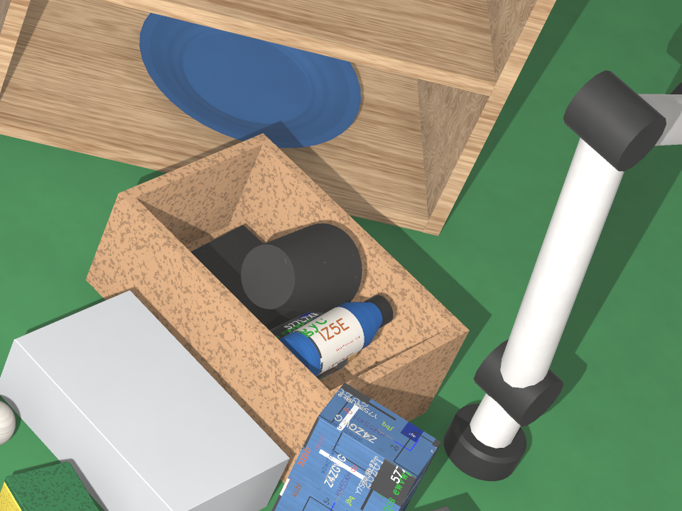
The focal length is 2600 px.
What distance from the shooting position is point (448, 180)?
8.924ft

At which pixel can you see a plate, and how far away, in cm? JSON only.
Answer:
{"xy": [249, 83], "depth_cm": 281.7}

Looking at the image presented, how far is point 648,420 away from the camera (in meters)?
2.68

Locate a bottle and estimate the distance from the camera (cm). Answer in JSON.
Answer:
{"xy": [338, 333], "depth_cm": 244.9}

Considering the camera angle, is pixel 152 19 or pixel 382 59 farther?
pixel 152 19

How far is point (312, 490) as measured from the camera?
232.3 centimetres

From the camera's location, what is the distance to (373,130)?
9.307 ft

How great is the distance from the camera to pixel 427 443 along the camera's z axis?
90.45 inches

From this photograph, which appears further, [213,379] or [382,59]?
[382,59]

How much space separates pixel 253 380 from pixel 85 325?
164 millimetres

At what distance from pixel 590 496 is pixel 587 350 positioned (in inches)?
8.20

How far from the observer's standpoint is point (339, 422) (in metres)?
2.28

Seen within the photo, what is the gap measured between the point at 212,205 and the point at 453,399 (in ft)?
1.02

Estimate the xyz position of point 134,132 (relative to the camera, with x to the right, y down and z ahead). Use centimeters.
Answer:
(-21.4, -12.8, 270.2)

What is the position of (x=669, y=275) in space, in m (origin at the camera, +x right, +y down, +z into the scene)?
(0.361, 0.021, 2.858)

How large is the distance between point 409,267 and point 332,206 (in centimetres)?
19.0

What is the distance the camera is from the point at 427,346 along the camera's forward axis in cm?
246.2

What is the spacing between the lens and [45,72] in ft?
8.93

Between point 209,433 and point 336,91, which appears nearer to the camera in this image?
point 209,433
